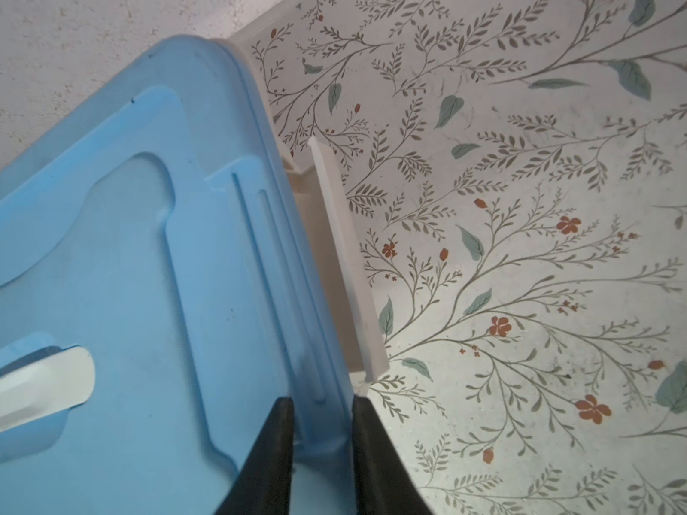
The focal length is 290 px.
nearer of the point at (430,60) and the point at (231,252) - The point at (231,252)
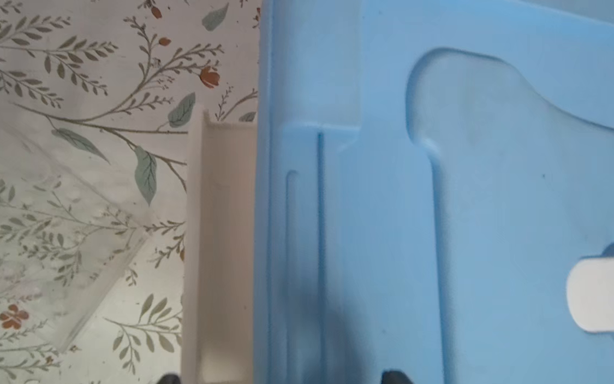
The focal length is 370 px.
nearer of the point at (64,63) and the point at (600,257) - The point at (600,257)
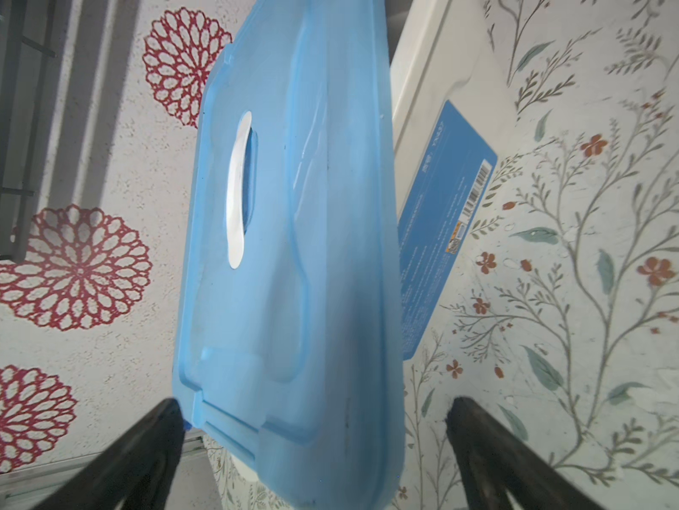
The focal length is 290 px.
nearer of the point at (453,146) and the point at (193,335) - The point at (453,146)
